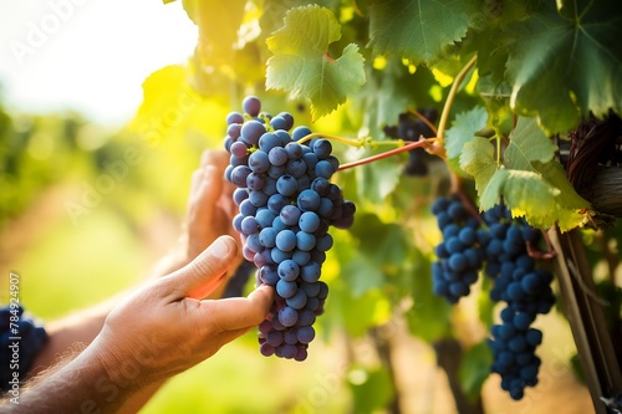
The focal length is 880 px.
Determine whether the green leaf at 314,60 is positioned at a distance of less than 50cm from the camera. no
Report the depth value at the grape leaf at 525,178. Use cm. about 59.6cm
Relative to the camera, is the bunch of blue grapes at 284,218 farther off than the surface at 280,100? no
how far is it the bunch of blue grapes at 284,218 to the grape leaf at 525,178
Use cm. about 17.4cm
